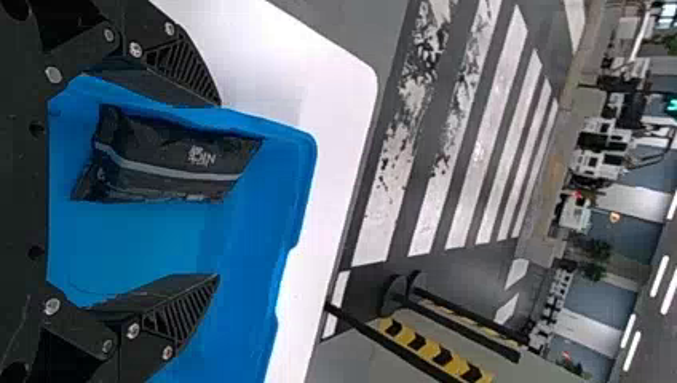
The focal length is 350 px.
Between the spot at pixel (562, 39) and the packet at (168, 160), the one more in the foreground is the packet at (168, 160).
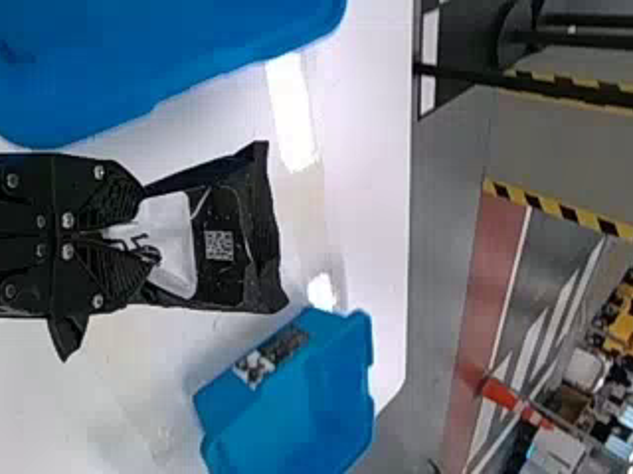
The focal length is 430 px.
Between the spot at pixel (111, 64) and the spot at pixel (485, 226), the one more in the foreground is the spot at pixel (111, 64).
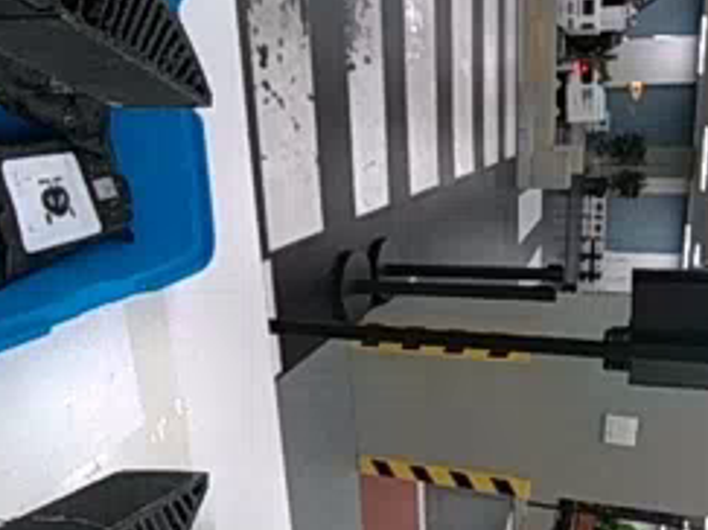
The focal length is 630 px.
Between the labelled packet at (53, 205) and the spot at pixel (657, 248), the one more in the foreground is the labelled packet at (53, 205).
